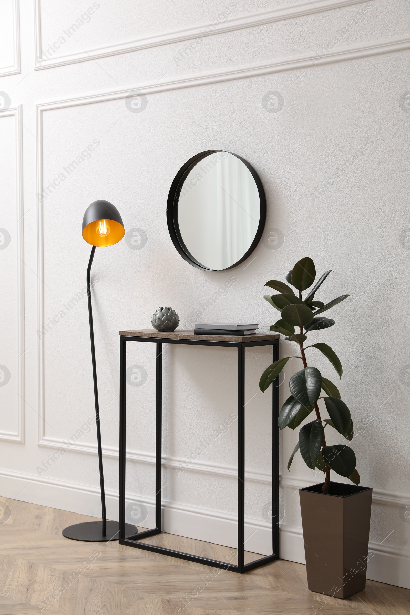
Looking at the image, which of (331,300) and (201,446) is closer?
(331,300)

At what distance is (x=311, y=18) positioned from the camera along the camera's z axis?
8.55 ft

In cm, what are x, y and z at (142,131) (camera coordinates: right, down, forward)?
(-35, -98, 314)

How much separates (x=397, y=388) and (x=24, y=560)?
1.88 meters

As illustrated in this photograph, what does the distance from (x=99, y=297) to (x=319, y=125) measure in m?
1.56

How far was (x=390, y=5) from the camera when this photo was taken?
2.41 meters

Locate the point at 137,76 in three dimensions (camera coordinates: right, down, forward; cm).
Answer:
(-38, -129, 315)

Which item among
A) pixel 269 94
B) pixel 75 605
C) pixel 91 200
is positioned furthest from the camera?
pixel 91 200

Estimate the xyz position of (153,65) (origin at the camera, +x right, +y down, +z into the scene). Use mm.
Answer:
(-282, -1329, 3098)

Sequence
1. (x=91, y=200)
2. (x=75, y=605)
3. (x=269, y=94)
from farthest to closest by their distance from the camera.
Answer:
(x=91, y=200) → (x=269, y=94) → (x=75, y=605)

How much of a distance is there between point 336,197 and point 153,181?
1056 millimetres

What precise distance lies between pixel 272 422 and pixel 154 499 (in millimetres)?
894

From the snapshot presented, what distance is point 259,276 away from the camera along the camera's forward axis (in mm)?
2775

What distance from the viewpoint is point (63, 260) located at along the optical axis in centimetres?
345

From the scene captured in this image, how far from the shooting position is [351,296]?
2.52m

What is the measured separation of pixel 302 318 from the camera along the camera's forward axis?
7.36ft

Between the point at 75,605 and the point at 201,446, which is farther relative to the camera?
the point at 201,446

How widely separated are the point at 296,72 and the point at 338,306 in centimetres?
112

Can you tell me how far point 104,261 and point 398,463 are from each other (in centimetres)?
191

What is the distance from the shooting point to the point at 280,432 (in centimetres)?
271

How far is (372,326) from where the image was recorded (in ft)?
8.10

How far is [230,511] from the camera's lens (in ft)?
9.30
